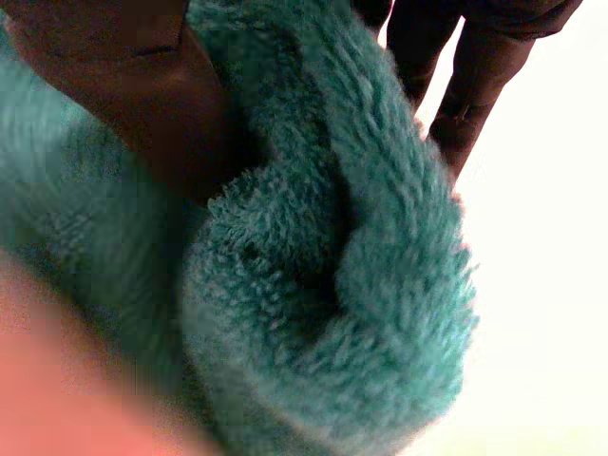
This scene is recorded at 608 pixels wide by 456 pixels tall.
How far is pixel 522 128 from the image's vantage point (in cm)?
52.7

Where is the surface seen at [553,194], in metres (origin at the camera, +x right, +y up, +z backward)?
(0.357, 0.043, -0.524)

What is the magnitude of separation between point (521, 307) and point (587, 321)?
9.5cm

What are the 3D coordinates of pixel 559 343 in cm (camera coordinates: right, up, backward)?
(36.1, -16.6, -51.8)

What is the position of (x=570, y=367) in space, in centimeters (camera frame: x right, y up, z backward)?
(37.6, -19.8, -51.6)

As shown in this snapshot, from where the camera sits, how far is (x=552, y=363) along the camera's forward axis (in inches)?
20.35

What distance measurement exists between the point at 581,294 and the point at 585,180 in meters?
0.161

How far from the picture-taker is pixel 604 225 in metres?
0.521

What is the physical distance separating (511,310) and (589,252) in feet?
0.450

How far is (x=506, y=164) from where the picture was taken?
52.6 cm

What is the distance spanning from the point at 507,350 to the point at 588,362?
0.113 meters

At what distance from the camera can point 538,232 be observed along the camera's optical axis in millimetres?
522

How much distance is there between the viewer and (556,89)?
1.733 ft

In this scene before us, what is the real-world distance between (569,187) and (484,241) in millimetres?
145

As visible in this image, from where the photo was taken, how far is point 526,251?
1.712 ft

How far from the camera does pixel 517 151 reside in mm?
527

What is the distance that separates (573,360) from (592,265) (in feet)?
0.444

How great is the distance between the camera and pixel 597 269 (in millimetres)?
519
